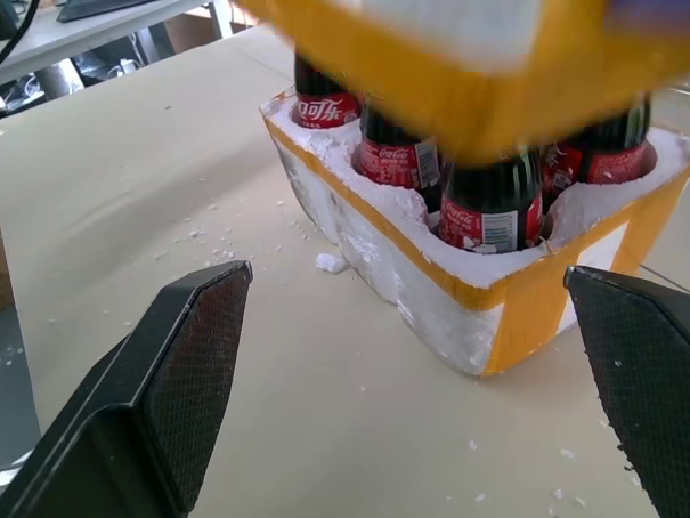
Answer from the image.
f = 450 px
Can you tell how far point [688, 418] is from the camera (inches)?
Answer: 2.6
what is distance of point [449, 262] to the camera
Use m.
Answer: 0.208
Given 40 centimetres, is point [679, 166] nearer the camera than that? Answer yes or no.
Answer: Yes
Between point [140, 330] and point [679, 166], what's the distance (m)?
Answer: 0.270
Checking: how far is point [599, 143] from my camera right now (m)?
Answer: 0.226
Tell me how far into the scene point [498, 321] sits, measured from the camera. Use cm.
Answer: 22.0
